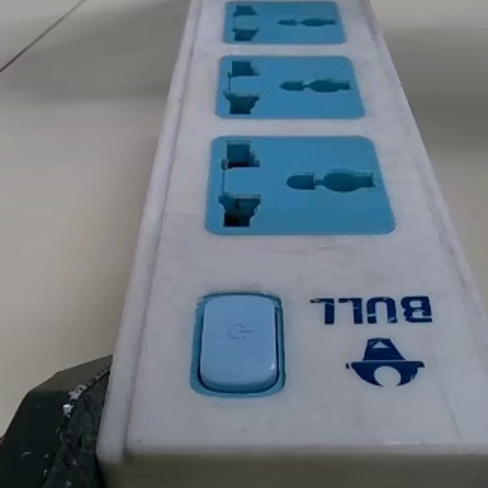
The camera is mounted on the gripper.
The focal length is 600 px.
will need to grip the blue switch @ <237, 323>, how wide is it
Say it as you would aloud.
one centimetre
What is the depth value of the blue switch @ <237, 323>? Say it as you would aloud.
eight centimetres
